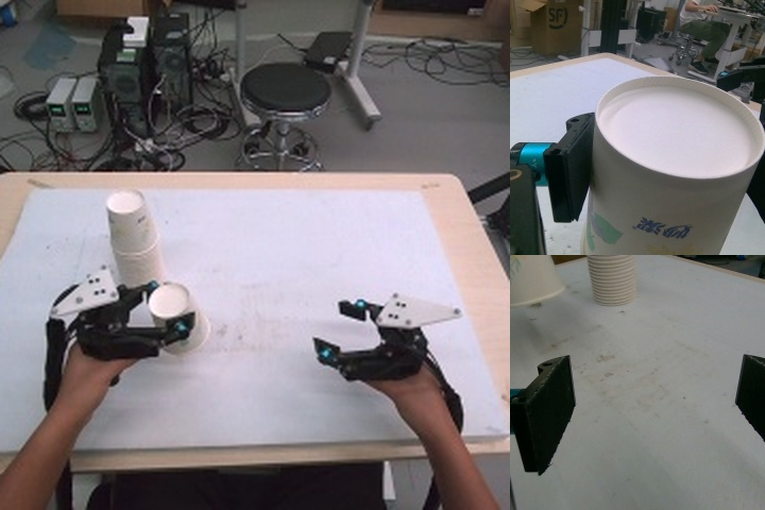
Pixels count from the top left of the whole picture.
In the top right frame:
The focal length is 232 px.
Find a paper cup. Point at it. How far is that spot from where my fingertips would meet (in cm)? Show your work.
Where the fingertips would meet: pixel (661, 142), depth ~ 11.4 cm
Paper cup: pixel (677, 175), depth ~ 6.4 cm
Forward = object depth - fingertip depth = 6.4 - 11.4 = -5.0 cm
Right of the fingertips ~ 0.0 cm
Down from the fingertips ~ 0.6 cm
Distance = sqrt(forward**2 + right**2 + down**2) = sqrt((-5.0)**2 + 0.0**2 + 0.6**2) = 5.0 cm
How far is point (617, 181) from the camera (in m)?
0.073
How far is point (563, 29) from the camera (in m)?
2.409
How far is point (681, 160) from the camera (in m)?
0.073
